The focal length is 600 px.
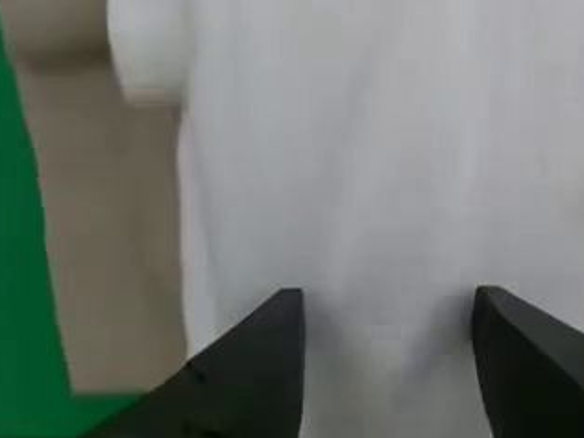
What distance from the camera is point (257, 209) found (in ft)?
0.424

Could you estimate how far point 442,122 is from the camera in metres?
0.126

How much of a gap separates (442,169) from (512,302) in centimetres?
4.2

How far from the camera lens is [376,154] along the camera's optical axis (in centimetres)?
12.6

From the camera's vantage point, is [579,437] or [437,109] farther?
[437,109]

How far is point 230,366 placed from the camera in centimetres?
7.2

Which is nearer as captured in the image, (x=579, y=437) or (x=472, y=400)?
(x=579, y=437)

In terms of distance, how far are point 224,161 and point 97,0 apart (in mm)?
67

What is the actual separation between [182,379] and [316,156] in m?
0.069

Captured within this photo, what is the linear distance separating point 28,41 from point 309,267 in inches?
3.92

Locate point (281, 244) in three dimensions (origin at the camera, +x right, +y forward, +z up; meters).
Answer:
(-0.002, 0.129, -0.006)

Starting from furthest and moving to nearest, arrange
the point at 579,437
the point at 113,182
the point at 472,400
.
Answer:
the point at 113,182 > the point at 472,400 > the point at 579,437

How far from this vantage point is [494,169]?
0.413ft

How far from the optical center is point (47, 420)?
0.597 feet

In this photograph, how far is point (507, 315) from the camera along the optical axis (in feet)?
0.282

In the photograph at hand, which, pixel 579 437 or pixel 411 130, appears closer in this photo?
pixel 579 437

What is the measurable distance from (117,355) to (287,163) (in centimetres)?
7.2

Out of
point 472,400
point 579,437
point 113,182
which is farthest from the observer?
point 113,182

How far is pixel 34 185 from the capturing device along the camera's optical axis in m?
0.190

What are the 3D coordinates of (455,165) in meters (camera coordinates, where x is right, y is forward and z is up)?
(0.035, 0.126, 0.011)

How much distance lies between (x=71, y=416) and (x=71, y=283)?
1.77 inches

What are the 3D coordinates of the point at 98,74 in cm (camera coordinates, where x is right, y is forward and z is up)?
(-5.3, 16.9, 4.0)

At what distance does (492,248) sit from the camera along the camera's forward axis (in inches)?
4.96
